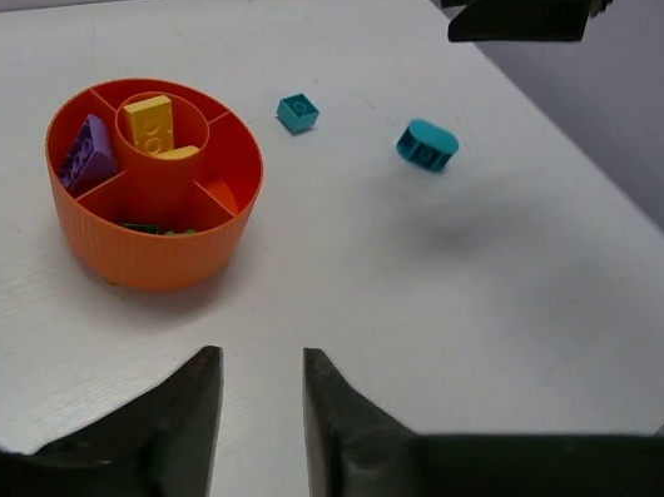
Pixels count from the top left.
Operator: For someone behind the camera facing the same way, is the orange-red bowl seen at x=157, y=253 on their left-hand side?
Robot: yes
Operator: In a mirrored, selfie-style preview of this shot, which way from the square cyan lego seen at x=297, y=113 is the rounded cyan lego seen at x=426, y=143: right or left?
Robot: left
Operator: To increase the gap between the square cyan lego seen at x=297, y=113 and the rounded cyan lego seen at x=426, y=143 by moving only the square cyan lego seen at x=297, y=113, do I sweep it left or right in the image?
Robot: left
